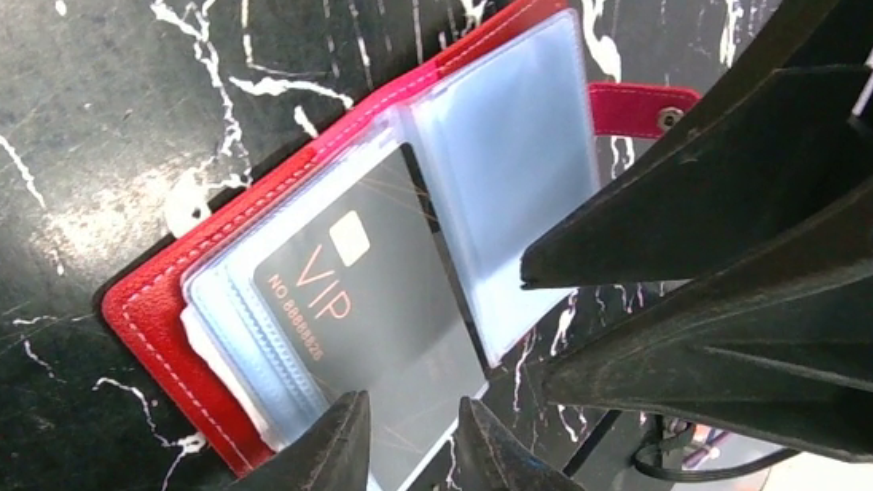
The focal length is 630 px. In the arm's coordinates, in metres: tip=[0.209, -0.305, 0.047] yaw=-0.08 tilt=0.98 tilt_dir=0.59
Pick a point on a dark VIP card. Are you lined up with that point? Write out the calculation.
Dark VIP card: at (360, 330)
Where the gripper would land, going straight down: (356, 388)
Error right in the picture ≈ 0.001 m
Error up in the picture ≈ 0.015 m
Picture right, in the arm's axes = (cos(yaw), sin(yaw)) = (cos(-0.08), sin(-0.08)) = (0.997, -0.080)
Picture up, in the arm's axes = (-sin(yaw), cos(yaw)) = (0.080, 0.997)
Move = error right × picture right + error up × picture up = 0.001 × (0.997, -0.080) + 0.015 × (0.080, 0.997) = (0.002, 0.015) m
New position = tip + move = (0.209, -0.305) + (0.002, 0.015) = (0.211, -0.290) m
Length of the move = √(0.002² + 0.015²) = 0.015 m
Lined up (within 0.02 m)? 0.015 < 0.02, so yes
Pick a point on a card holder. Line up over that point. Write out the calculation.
Card holder: at (163, 287)
Where the gripper would land, going straight down: (356, 388)
Error right in the picture ≈ -0.044 m
Error up in the picture ≈ 0.034 m
Picture right, in the arm's axes = (cos(yaw), sin(yaw)) = (cos(-0.08), sin(-0.08)) = (0.997, -0.080)
Picture up, in the arm's axes = (-sin(yaw), cos(yaw)) = (0.080, 0.997)
Move = error right × picture right + error up × picture up = -0.044 × (0.997, -0.080) + 0.034 × (0.080, 0.997) = (-0.041, 0.037) m
New position = tip + move = (0.209, -0.305) + (-0.041, 0.037) = (0.168, -0.268) m
Length of the move = √((-0.041)² + 0.037²) = 0.055 m
Lined up before the move (within 0.02 m)? 0.055 ≥ 0.02, so no
